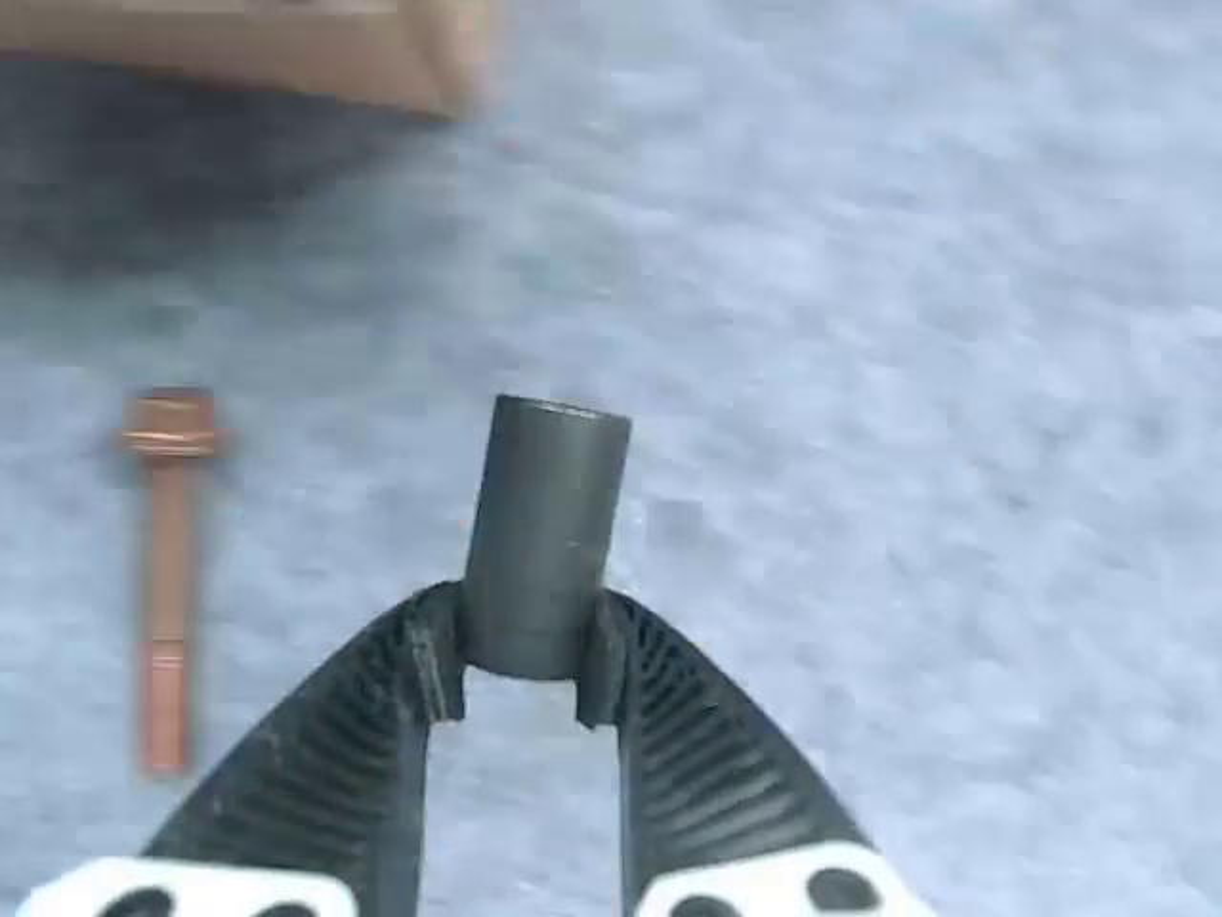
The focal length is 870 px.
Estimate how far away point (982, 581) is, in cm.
16.8
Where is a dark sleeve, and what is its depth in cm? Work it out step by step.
Location: (545, 526)
Endpoints: (513, 678), (565, 405)
Size in pixels = √((565 - 513)² + (678 - 405)²) = 278 px
Actual size ≈ 3.6 cm
Depth = focal length × actual size / size in pixels = 870 × 3.6 / 278 = 11.3 cm
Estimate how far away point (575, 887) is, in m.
0.176
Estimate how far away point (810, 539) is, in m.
0.166
